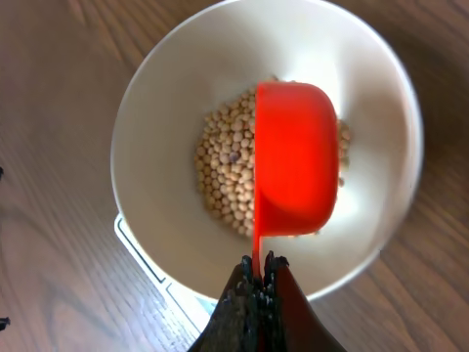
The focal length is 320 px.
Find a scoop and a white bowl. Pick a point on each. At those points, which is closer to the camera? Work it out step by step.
Scoop: at (297, 162), depth ≈ 9.5 cm
White bowl: at (249, 39), depth ≈ 20.1 cm
Comparison: 9.5 < 20.1
Answer: scoop
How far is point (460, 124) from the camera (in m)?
0.230
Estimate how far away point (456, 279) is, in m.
0.219
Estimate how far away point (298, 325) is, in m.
0.061
